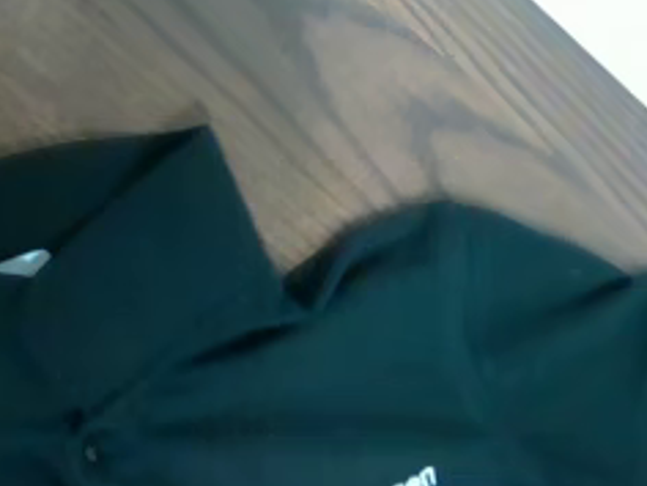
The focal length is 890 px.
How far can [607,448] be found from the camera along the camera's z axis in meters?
0.47

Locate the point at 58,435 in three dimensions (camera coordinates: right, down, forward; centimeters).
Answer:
(-10.0, 7.3, 32.5)

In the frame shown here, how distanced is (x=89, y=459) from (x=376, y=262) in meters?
0.16

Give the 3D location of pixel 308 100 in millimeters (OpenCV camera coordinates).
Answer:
(-9, -64, 414)

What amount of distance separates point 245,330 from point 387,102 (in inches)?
5.34

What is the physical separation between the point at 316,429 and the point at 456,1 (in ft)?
0.73

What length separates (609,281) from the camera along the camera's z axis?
1.620 feet

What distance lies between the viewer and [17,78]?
0.34m

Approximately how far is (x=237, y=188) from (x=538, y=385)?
17.9 centimetres

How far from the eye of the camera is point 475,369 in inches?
17.03

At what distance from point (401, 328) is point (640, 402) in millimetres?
148

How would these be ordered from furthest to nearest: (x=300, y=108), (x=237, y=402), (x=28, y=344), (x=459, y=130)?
(x=459, y=130) > (x=300, y=108) > (x=237, y=402) > (x=28, y=344)

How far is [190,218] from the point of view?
366 millimetres

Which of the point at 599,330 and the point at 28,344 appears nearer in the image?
the point at 28,344

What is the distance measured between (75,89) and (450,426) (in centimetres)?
22.4

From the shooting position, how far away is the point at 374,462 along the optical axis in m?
0.40

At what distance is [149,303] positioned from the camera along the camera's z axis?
34.9 cm

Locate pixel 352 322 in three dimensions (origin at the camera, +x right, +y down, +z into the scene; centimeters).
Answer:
(1.1, 3.5, 39.8)

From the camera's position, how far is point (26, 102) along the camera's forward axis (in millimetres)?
342

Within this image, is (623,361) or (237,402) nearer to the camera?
(237,402)

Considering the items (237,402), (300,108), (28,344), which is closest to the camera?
(28,344)

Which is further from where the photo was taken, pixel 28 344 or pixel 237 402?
pixel 237 402

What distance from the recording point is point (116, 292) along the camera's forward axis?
345 mm
